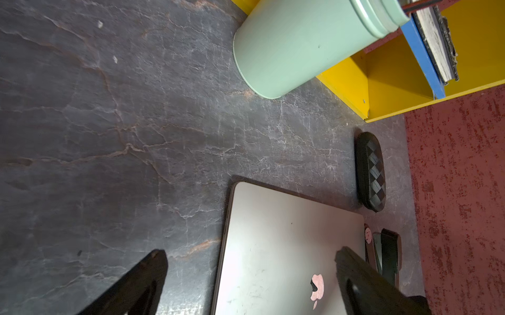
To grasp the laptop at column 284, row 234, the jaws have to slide right.
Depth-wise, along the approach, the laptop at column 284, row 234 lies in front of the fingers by 10 cm.
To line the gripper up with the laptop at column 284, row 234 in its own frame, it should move 4 cm right and 10 cm down.
